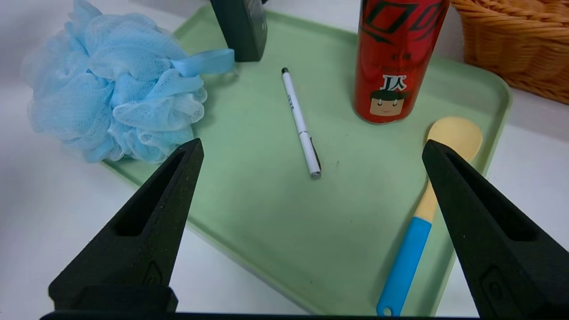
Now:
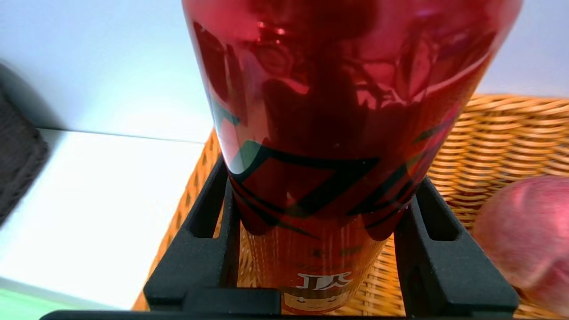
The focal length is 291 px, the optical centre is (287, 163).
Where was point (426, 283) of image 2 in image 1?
on the gripper
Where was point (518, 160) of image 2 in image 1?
out of view
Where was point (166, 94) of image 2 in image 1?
out of view
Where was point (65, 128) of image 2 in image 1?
out of view
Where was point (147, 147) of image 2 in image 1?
out of view
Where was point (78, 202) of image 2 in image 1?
out of view
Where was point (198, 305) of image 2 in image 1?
on the gripper
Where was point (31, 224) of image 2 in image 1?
out of view
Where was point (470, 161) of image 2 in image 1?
out of view
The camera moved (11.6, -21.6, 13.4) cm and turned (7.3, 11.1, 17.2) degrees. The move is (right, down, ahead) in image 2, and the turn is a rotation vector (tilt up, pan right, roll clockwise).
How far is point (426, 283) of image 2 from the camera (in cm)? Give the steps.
Match in image 1: it moves with the camera, so can't triangulate
Depth by eye ≈ 8.2 cm
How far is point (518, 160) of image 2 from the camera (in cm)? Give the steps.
Match in image 1: out of view, so can't triangulate
Depth by eye ≈ 19.8 cm
